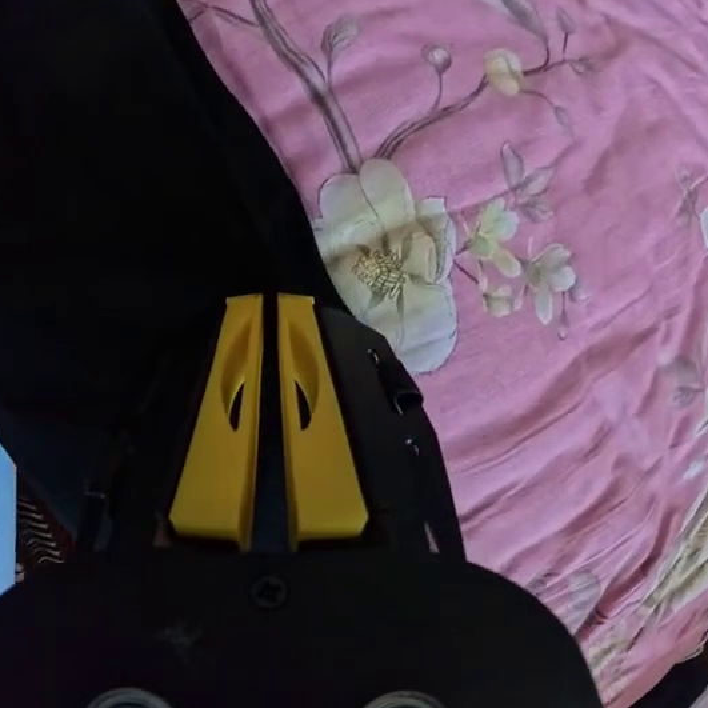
From the lens, the spot at pixel <311, 130> is about 163 mm away.
The picture puts the spot at pixel <320, 158> at a depth of 166 mm.
The 3D distance between the spot at pixel <486, 264> and the spot at pixel <220, 484> comes to 163 mm.
The spot at pixel <486, 264> has a depth from the camera of 183 mm.
The distance between the lens and the spot at pixel <67, 582> is 41 mm.
The spot at pixel <220, 484> sits 66 mm from the camera.
